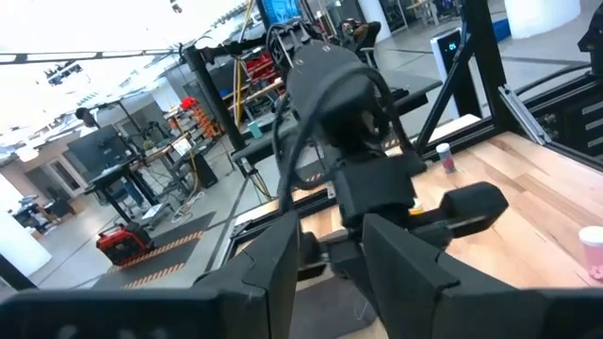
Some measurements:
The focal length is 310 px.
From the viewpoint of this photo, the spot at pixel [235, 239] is 0.821 m away.
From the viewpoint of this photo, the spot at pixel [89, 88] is 4.636 m away.
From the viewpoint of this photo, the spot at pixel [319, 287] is 0.540 m away.
